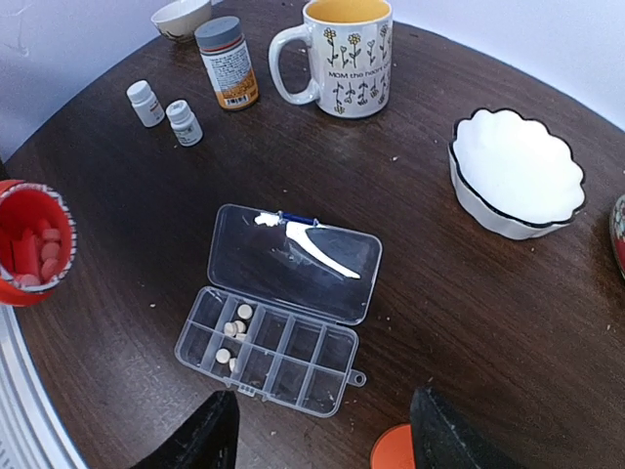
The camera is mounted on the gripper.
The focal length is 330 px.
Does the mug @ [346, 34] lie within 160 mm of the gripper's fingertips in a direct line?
no

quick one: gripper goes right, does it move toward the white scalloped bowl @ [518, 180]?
yes

